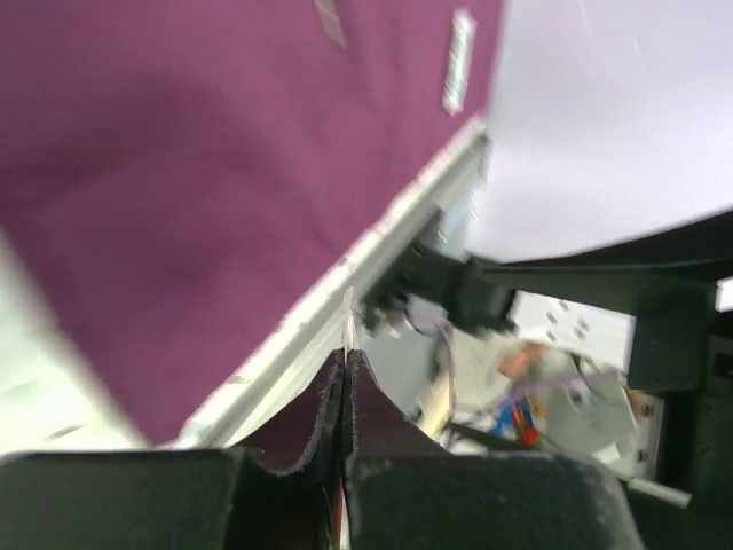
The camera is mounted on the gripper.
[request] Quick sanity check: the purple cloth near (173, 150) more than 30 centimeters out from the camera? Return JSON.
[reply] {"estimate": false}
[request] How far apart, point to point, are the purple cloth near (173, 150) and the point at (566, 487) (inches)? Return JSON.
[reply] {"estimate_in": 8}
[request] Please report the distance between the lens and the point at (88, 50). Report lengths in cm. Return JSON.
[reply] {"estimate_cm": 16}
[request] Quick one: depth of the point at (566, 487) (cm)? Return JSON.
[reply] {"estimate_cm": 3}
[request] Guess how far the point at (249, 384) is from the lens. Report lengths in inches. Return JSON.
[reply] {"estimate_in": 13}
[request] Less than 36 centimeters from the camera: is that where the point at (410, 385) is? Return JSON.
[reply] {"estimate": false}
